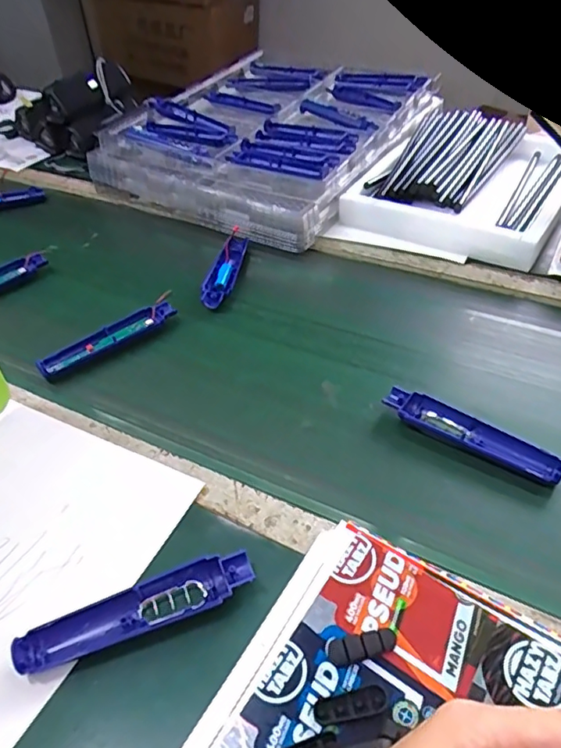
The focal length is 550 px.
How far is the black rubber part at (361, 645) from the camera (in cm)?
37.9
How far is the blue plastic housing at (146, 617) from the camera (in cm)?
40.9
